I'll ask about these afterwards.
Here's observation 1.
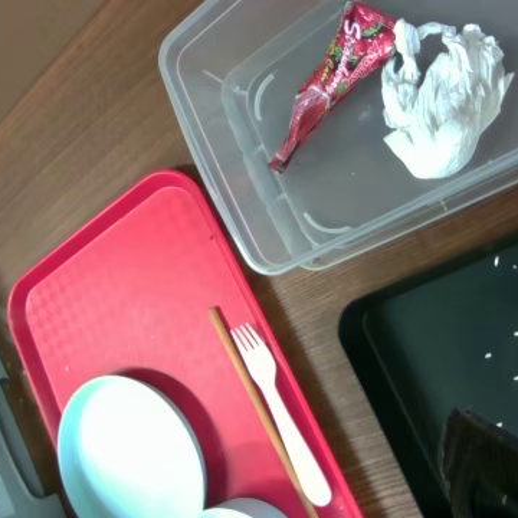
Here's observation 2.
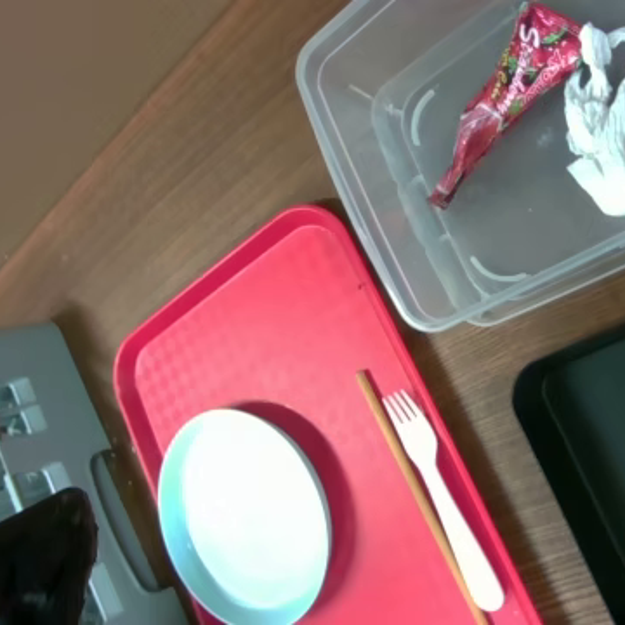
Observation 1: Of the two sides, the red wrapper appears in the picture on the right.
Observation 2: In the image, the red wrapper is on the right.
